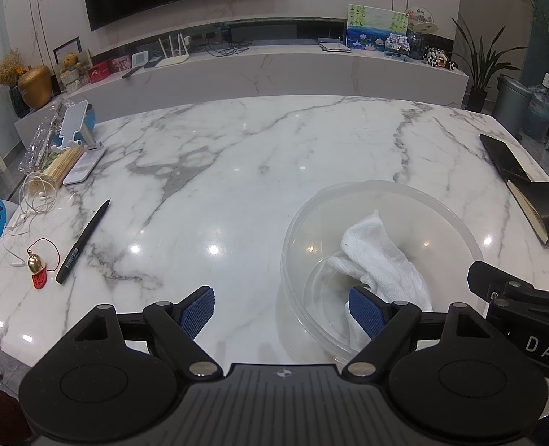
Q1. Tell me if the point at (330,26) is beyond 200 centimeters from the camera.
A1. nope

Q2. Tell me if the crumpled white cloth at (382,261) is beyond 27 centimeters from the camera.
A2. nope

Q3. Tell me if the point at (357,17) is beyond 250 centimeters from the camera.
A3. nope

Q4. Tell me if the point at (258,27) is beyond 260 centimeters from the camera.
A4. nope

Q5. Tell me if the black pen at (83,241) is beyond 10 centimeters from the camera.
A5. yep

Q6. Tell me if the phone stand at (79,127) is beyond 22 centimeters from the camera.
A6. yep

